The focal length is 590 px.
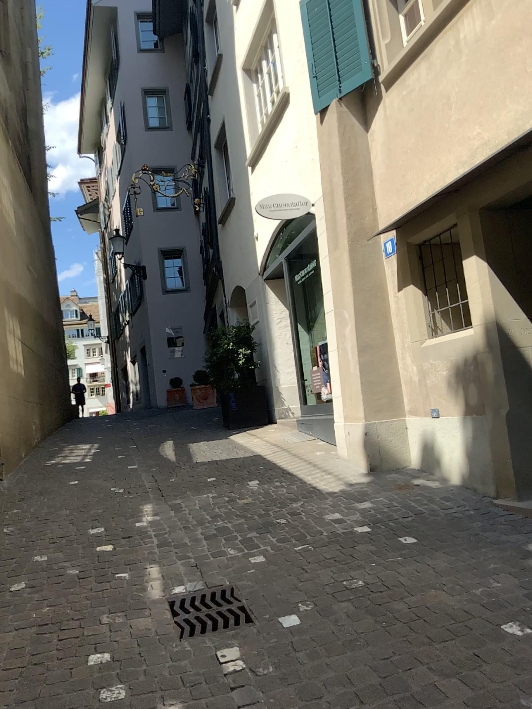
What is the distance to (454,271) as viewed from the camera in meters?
4.78

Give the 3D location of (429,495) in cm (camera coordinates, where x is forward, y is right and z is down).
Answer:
(450, 124, 109)

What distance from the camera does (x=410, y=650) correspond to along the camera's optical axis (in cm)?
244

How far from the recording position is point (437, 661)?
92.2 inches

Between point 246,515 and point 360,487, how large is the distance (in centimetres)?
107

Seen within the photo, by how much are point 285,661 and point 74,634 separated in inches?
41.4

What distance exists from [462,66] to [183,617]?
4165 mm

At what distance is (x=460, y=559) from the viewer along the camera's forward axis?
3275 millimetres

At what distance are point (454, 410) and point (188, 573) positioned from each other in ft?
8.13

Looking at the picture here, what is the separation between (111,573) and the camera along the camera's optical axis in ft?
11.6

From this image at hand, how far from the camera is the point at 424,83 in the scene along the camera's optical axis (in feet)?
16.1

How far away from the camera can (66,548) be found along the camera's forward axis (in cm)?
400

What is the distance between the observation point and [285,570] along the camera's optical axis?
3393mm

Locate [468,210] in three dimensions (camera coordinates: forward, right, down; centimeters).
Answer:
(448, 153, -108)

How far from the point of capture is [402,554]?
11.3ft

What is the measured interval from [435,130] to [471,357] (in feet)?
6.01

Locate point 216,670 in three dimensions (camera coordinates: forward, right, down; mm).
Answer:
(2463, -212, 1326)
